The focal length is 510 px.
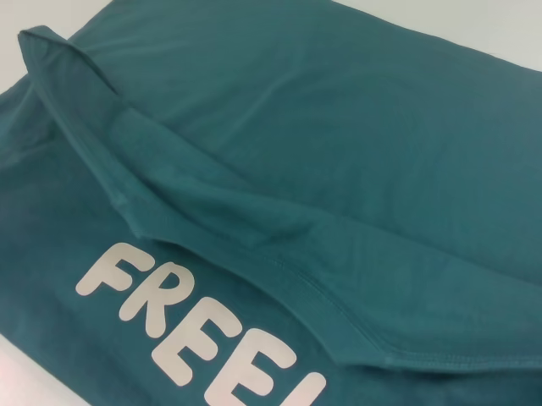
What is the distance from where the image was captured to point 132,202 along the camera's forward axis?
378 millimetres

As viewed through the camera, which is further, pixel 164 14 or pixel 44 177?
pixel 164 14

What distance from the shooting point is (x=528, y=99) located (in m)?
0.432

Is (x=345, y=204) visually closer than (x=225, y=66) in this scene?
Yes

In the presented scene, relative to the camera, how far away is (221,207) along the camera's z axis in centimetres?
37.7

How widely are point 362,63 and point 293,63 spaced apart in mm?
63

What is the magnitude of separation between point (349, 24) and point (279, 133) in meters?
0.157

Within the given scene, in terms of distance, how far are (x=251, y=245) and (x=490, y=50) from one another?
0.963 ft

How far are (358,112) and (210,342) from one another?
0.225 m

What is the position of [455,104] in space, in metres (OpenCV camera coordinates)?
(0.149, -0.083, 0.431)

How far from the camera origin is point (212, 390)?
0.302 m

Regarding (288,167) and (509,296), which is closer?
(509,296)

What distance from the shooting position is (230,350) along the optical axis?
0.315m

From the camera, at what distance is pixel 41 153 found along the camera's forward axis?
0.417 metres

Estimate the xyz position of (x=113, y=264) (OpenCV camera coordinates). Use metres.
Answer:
(-0.112, 0.042, 0.357)

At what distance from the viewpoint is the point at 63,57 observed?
17.99 inches

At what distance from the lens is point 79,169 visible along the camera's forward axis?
0.408 meters

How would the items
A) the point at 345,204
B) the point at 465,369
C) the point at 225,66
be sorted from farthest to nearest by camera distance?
the point at 225,66, the point at 345,204, the point at 465,369

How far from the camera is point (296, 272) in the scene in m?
0.341

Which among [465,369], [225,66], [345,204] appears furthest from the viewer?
[225,66]

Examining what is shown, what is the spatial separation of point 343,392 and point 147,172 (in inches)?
8.68

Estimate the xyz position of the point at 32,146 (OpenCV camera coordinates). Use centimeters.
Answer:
(-19.7, -4.7, 41.9)
